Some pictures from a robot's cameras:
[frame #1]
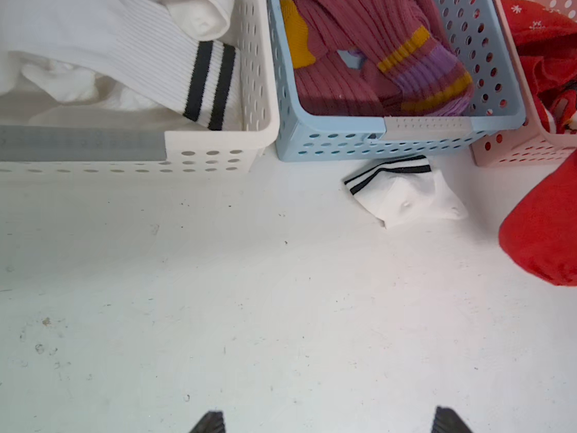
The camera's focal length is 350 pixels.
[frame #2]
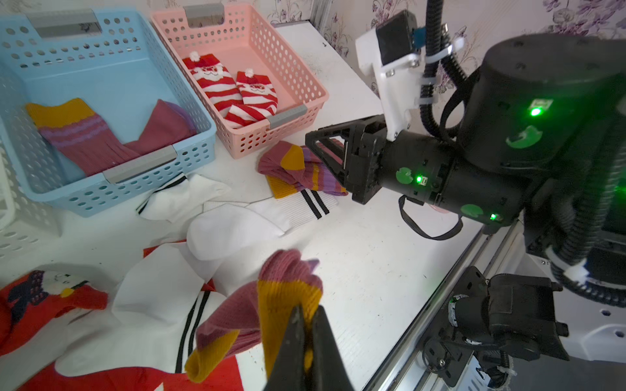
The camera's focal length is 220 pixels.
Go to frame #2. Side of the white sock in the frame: left.
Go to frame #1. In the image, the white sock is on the right.
